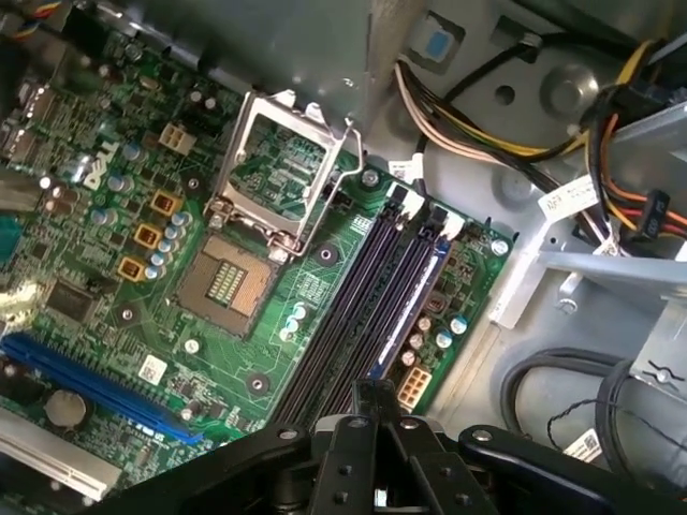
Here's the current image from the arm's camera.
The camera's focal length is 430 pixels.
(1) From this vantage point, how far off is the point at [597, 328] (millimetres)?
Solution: It's 225 mm away.
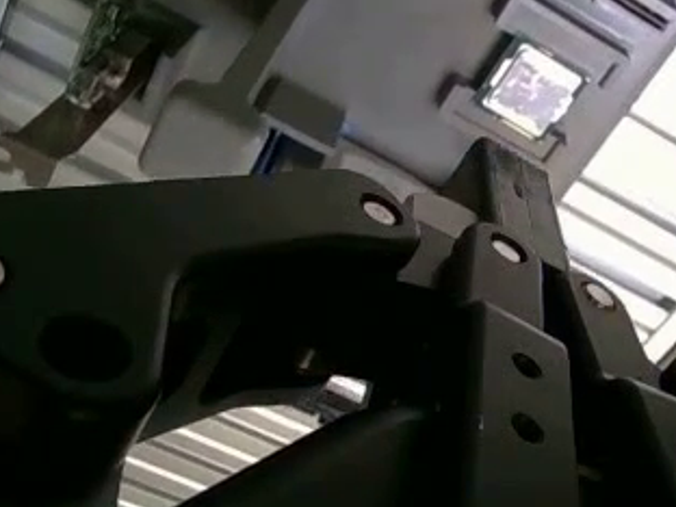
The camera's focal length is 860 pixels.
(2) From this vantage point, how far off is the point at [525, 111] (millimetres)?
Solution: It's 357 mm away.
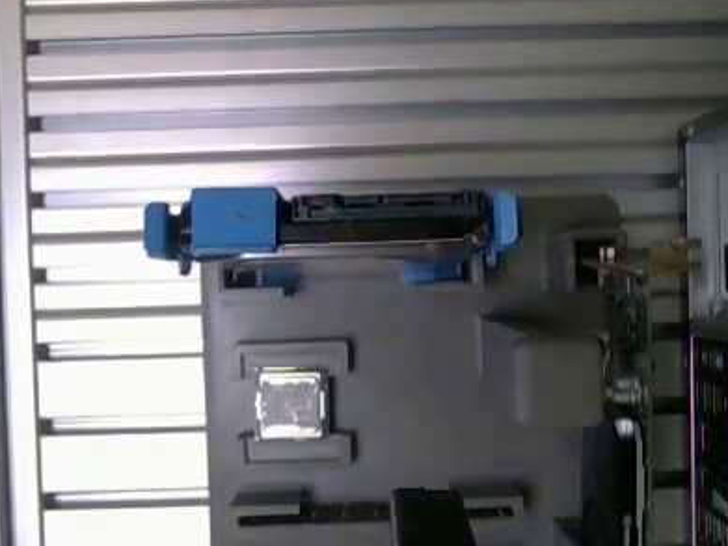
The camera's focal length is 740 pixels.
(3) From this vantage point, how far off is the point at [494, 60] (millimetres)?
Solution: It's 385 mm away.
